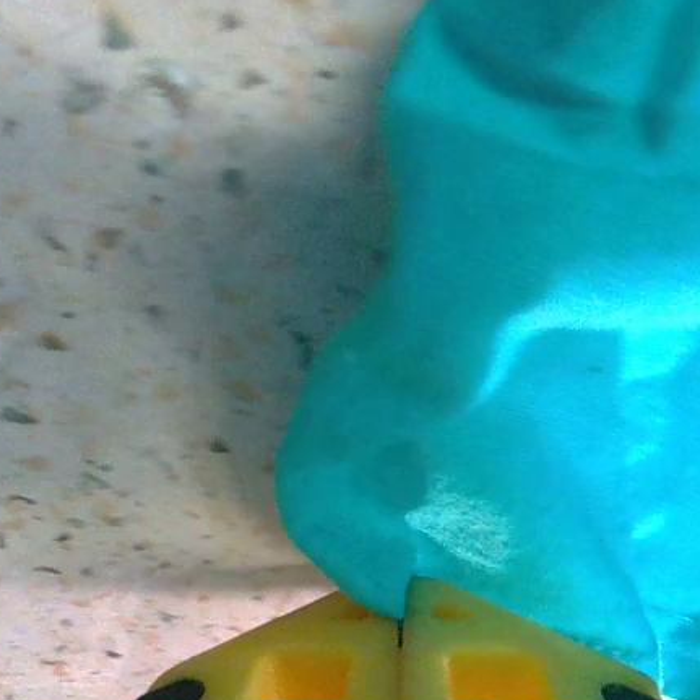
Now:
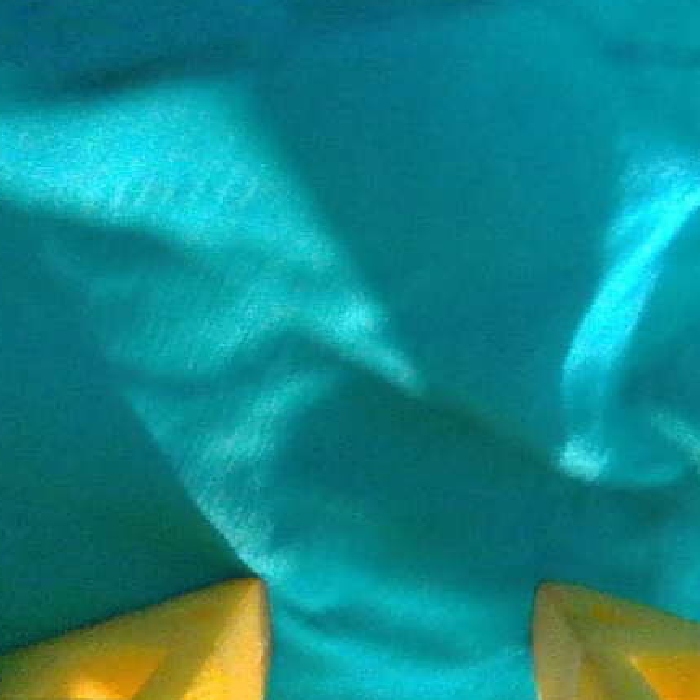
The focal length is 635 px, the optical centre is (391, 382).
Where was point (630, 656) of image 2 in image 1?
on the gripper
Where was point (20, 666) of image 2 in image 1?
on the gripper
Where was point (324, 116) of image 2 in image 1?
out of view
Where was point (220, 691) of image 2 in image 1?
on the gripper
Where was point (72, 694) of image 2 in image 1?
on the gripper
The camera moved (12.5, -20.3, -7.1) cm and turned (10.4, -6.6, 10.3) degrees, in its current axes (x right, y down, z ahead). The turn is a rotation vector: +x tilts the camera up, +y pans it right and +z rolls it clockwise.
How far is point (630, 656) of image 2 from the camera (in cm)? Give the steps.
Match in image 1: it moves with the camera, so can't triangulate
Depth by eye: about 6.8 cm
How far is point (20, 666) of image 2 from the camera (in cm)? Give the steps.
Match in image 1: it moves with the camera, so can't triangulate
Depth by eye: about 6.5 cm
